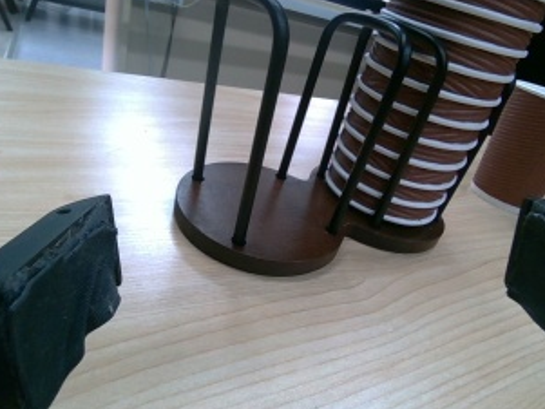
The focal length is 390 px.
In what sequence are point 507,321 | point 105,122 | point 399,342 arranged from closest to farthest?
point 399,342
point 507,321
point 105,122

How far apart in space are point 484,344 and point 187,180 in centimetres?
19.5

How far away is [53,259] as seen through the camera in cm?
6.7

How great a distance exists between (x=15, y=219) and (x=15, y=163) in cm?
5.8

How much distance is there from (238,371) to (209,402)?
17 millimetres

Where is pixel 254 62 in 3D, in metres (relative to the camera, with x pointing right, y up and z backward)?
(-0.076, 0.593, -1.635)

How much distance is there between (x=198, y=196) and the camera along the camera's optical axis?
23.8 centimetres

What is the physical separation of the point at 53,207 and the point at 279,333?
0.460ft

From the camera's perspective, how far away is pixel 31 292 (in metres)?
0.061

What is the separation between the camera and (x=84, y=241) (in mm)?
76

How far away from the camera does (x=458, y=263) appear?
27.5 centimetres

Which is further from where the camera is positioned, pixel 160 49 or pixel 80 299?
pixel 160 49

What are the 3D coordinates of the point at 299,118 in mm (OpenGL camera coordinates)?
(18, 59, -269)

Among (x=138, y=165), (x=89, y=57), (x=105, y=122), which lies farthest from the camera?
(x=89, y=57)

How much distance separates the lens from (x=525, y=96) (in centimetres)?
34.6

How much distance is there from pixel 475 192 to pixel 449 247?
143 millimetres

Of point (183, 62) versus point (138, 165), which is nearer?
point (138, 165)

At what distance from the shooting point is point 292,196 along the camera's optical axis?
10.53 inches

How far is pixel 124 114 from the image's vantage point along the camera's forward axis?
0.342 meters

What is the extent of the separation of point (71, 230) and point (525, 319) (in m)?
0.263

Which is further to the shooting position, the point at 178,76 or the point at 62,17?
the point at 62,17

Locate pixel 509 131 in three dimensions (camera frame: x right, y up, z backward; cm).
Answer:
(22.1, 6.9, -36.5)

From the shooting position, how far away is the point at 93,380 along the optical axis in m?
0.140
